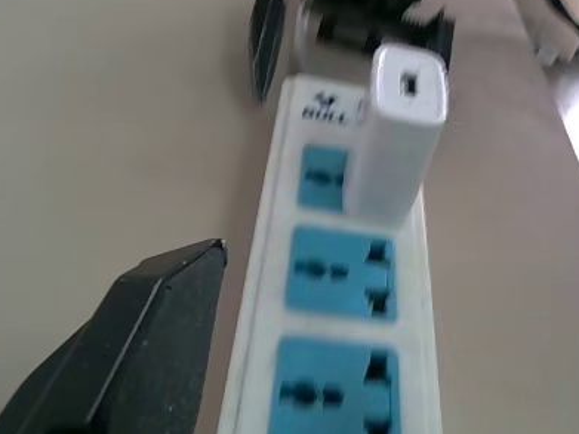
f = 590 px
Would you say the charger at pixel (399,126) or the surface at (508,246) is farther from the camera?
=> the surface at (508,246)
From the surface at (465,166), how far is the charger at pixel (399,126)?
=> 12.2 centimeters
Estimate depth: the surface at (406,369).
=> 16.3 centimeters
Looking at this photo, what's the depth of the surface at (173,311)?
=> 8.1 centimeters
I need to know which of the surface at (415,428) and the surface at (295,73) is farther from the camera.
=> the surface at (295,73)
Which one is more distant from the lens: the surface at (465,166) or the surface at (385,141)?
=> the surface at (465,166)
